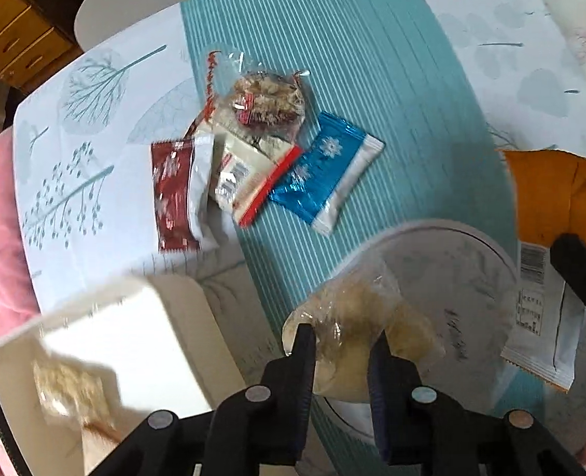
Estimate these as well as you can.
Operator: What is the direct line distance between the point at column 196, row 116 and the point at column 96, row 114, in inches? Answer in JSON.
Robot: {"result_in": 4.2}
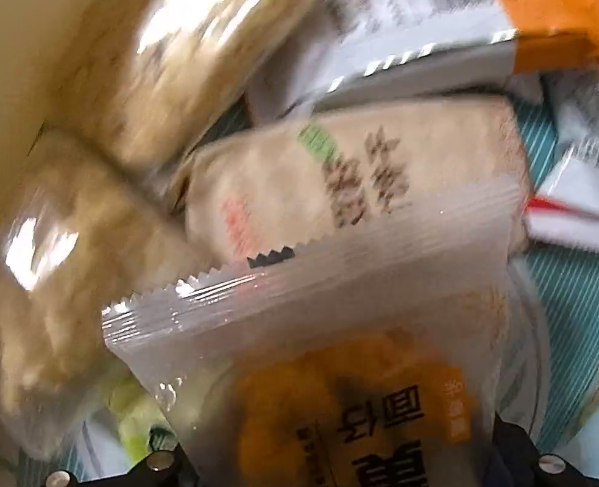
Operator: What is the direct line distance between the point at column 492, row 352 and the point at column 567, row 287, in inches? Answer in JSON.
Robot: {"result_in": 4.1}
